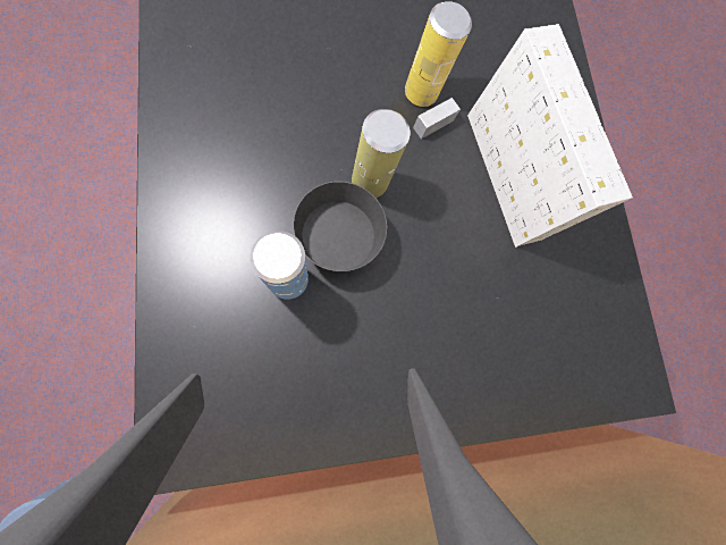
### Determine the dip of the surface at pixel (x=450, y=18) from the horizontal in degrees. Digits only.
0

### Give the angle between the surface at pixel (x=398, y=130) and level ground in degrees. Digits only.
0

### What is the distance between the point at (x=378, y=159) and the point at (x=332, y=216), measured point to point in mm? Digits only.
118

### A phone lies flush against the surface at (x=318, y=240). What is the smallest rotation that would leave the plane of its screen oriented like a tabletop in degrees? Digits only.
0

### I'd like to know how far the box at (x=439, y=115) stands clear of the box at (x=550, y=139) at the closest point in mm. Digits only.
27

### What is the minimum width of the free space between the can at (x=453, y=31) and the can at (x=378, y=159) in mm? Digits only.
122

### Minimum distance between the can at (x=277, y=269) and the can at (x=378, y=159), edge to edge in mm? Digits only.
130

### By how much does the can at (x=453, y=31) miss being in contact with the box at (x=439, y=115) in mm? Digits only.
17

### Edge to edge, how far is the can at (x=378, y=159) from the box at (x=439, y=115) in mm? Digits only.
83

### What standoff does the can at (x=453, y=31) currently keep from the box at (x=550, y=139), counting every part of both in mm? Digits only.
55

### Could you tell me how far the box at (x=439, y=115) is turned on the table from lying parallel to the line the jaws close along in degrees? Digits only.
32

